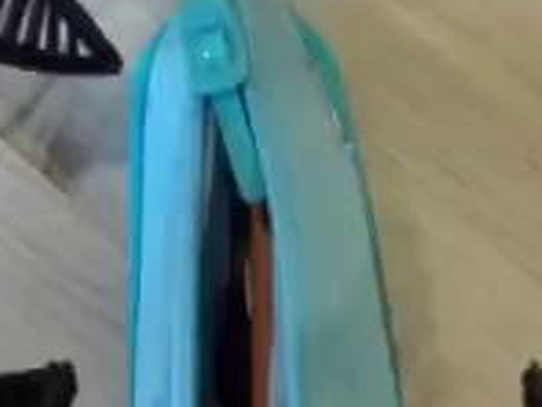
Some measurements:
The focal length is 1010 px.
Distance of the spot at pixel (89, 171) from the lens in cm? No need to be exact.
39 cm.
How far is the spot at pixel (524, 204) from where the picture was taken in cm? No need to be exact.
38 cm.
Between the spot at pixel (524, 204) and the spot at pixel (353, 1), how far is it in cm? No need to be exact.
10 cm.
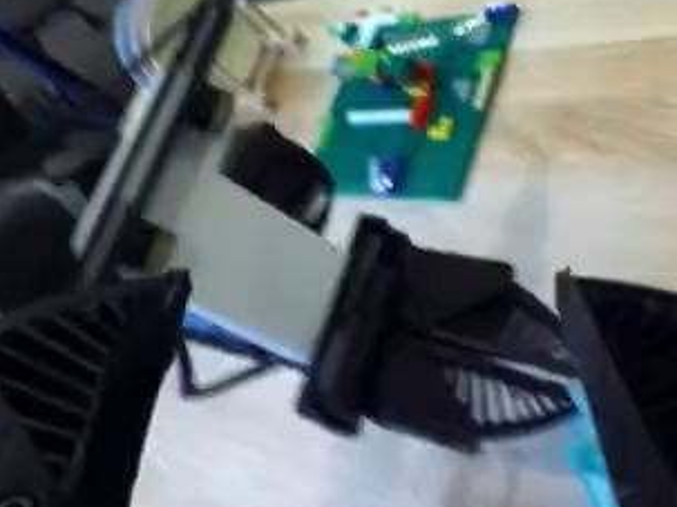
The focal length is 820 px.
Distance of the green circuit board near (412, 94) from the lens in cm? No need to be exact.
61 cm.
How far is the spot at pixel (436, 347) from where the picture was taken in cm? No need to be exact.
38 cm.
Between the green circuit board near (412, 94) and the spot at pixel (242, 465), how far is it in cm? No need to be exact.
30 cm.
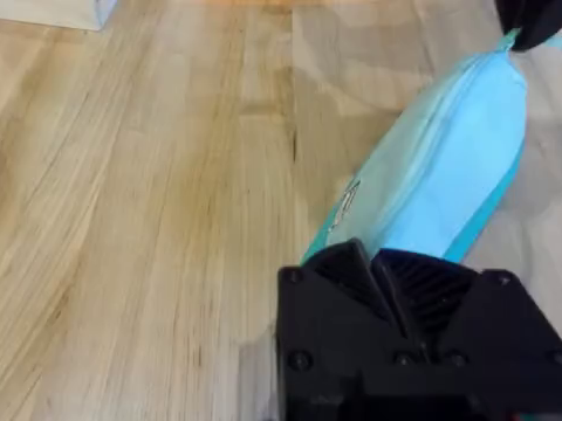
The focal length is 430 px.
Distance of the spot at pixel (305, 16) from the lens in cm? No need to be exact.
43 cm.
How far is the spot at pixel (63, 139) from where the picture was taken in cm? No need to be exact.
32 cm.
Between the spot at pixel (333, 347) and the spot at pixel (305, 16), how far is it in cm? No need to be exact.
39 cm.
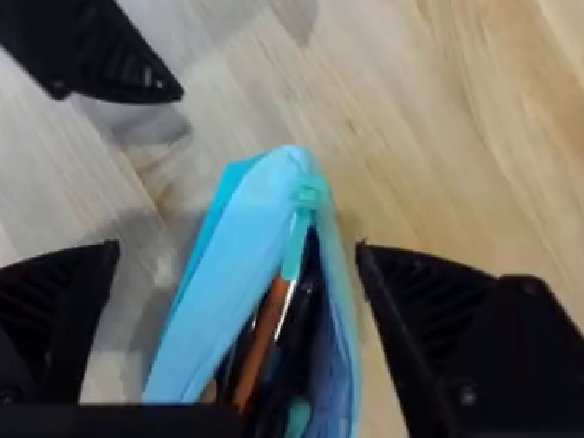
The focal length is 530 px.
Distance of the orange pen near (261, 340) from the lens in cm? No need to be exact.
32 cm.
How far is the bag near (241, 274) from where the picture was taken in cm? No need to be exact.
28 cm.
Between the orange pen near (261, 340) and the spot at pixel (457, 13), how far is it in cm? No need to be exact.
27 cm.
